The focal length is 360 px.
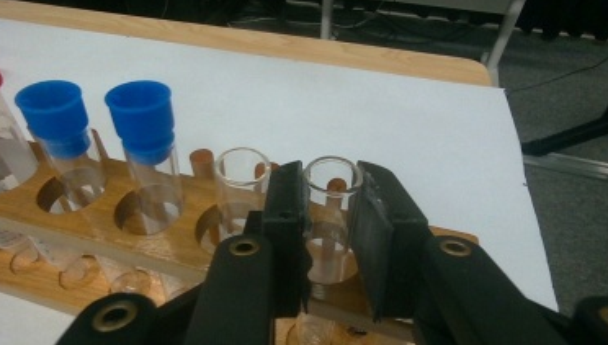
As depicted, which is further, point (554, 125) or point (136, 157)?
point (554, 125)

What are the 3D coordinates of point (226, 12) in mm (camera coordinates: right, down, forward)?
(-408, -841, 1852)

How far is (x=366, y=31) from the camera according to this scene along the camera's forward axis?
181.4cm

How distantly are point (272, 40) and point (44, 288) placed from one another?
35.9 centimetres

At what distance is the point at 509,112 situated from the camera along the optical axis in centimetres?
30.5

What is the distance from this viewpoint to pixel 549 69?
1578 mm

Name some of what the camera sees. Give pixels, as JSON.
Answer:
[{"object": "uncapped glass tube", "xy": [332, 213]}]

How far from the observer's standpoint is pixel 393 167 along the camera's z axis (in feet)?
0.83

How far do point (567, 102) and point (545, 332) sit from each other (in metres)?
1.70

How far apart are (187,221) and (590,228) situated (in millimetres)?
1184

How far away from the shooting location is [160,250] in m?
0.10

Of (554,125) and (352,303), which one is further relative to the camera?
(554,125)

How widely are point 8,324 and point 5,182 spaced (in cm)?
9.9

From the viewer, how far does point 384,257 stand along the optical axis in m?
0.08

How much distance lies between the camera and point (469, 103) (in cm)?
31.2

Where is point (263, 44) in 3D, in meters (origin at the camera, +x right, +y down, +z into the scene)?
(-0.048, -0.154, 0.427)

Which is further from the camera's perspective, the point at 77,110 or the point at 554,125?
the point at 554,125

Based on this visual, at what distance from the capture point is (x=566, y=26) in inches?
69.18
